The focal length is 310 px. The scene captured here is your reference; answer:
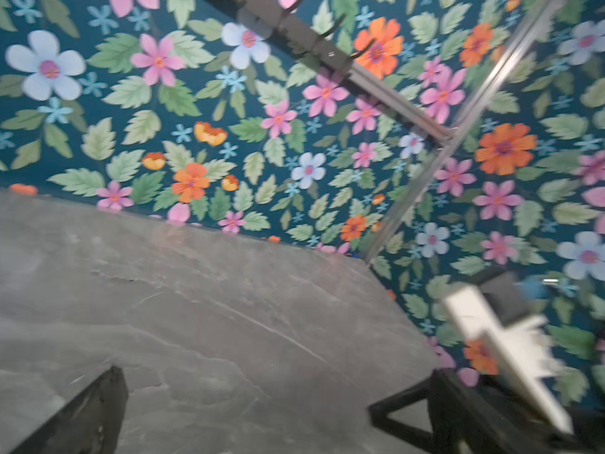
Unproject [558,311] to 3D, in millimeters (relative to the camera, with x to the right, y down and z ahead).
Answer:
(505, 153, 665)

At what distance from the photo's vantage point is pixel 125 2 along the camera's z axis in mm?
402

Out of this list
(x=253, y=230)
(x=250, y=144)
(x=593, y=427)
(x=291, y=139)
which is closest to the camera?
(x=593, y=427)

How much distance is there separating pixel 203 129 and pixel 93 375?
1.298 feet

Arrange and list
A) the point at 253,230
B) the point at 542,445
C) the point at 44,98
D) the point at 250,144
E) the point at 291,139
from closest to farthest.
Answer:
the point at 542,445
the point at 44,98
the point at 250,144
the point at 291,139
the point at 253,230

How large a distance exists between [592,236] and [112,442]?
82.4cm

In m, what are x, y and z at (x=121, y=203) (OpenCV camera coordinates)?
(-0.342, -0.041, 0.558)

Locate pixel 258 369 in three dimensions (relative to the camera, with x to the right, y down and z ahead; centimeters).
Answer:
(-6.5, 18.6, 44.5)

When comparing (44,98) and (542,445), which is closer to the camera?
(542,445)

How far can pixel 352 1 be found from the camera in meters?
0.541

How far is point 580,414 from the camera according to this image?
0.226 metres

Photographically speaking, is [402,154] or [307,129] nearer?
[307,129]

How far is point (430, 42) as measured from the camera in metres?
0.670

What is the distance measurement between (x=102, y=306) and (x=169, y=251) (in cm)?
15.7

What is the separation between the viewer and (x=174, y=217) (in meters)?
0.624

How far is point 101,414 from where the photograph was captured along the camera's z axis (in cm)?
7.8

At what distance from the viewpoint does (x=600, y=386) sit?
1.998 ft

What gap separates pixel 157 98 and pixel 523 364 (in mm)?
549

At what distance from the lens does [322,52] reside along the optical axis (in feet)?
1.757

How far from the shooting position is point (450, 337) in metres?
0.807

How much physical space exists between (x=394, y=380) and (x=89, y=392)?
1.974 feet

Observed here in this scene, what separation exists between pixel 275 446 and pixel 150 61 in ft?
1.738

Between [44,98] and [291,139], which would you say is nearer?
[44,98]
